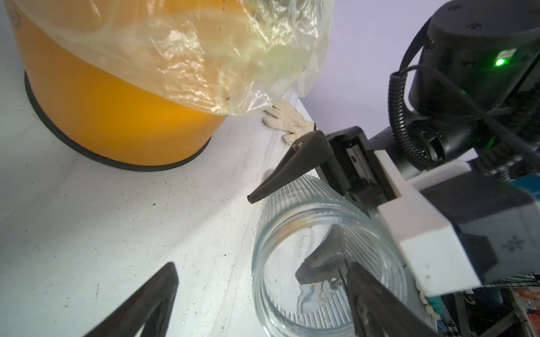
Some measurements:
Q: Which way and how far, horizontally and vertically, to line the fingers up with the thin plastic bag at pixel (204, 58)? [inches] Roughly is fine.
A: left: 1 in; up: 4 in
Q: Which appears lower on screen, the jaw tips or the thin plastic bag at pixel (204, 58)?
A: the jaw tips
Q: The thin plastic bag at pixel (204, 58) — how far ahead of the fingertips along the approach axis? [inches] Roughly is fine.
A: 2 in
